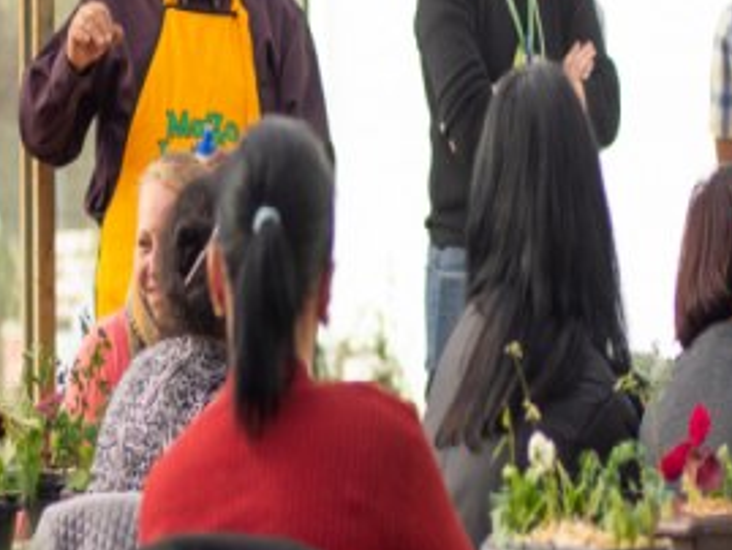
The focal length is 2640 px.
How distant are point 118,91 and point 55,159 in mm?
199

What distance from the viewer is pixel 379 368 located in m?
3.98

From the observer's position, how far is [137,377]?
3915mm

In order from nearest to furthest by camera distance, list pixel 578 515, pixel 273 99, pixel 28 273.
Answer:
1. pixel 578 515
2. pixel 273 99
3. pixel 28 273

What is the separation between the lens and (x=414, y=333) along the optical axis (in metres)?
8.05

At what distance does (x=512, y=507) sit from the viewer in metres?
3.55

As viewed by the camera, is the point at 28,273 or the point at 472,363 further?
the point at 28,273

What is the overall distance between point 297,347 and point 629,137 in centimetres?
560

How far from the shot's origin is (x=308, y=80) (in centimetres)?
572

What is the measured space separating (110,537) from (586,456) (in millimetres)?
649

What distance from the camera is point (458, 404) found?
390 centimetres

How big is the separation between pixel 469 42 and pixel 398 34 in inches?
84.9

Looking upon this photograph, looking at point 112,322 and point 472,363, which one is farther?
point 112,322

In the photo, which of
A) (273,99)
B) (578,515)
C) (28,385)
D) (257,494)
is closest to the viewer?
(257,494)

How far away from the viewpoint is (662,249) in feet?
27.6

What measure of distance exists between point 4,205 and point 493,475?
12.4 feet

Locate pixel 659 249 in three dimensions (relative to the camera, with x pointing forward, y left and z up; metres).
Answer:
(8.41, -0.92, 0.08)

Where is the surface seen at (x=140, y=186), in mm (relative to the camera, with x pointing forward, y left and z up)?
(5106, 437, 172)

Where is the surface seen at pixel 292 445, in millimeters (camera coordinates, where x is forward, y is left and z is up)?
(2862, 80, -185)

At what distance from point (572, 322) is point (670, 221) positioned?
14.9 ft

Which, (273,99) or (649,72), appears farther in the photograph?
(649,72)

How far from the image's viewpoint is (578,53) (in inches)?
245

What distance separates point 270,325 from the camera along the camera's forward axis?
9.54ft
